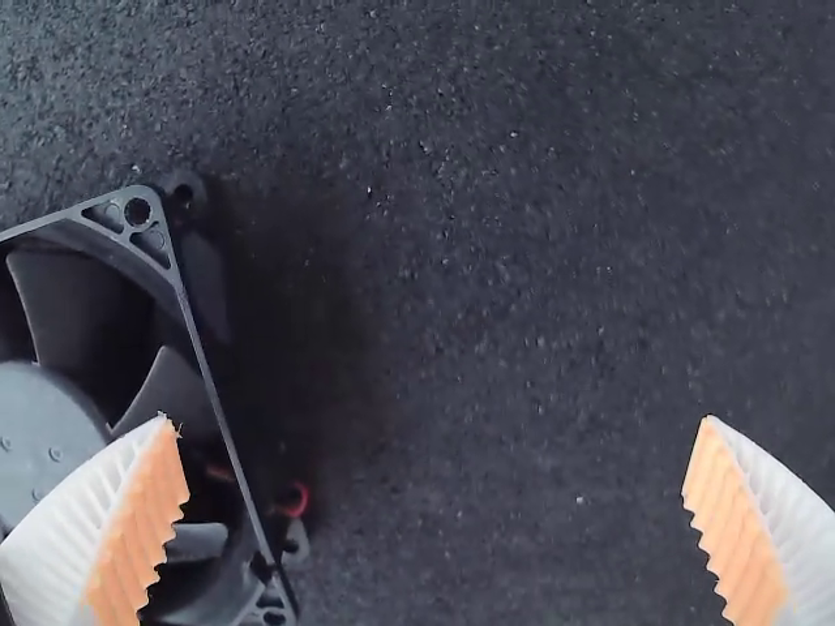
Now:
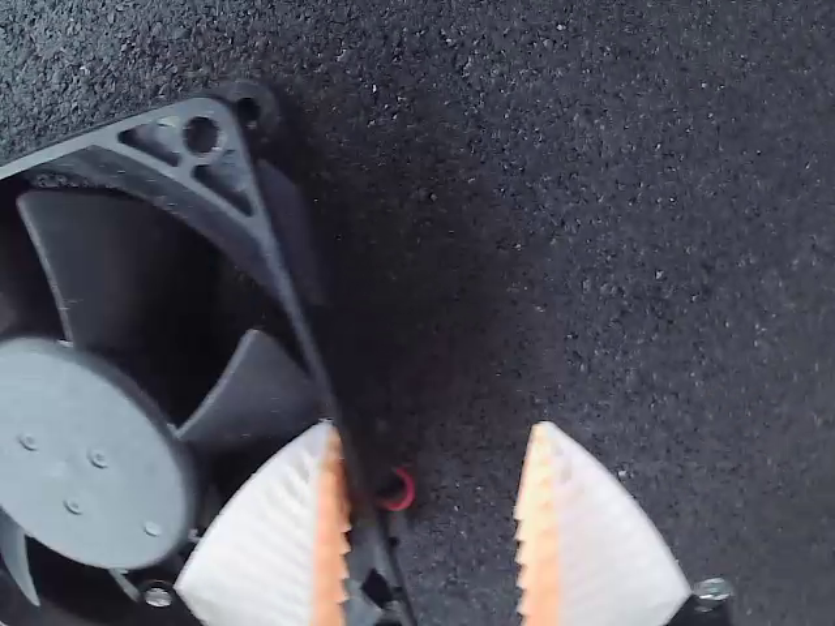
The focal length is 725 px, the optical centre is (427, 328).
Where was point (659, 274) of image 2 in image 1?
[600, 331]
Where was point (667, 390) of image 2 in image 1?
[614, 427]
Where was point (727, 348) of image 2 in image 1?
[663, 390]
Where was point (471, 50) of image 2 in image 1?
[441, 157]
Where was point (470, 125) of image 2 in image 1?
[441, 218]
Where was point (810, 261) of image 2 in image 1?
[734, 312]
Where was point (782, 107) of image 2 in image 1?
[700, 184]
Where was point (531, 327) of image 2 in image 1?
[496, 378]
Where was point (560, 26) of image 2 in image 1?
[510, 134]
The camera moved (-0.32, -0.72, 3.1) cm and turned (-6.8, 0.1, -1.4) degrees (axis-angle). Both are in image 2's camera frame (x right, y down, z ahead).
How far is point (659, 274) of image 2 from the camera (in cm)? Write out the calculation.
In image 1: (600, 331)
Lens distortion: too large to triangulate
Estimated depth ≈ 11.9 cm
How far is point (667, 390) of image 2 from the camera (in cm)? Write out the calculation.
In image 1: (614, 427)
Lens distortion: too large to triangulate
Estimated depth ≈ 12.9 cm
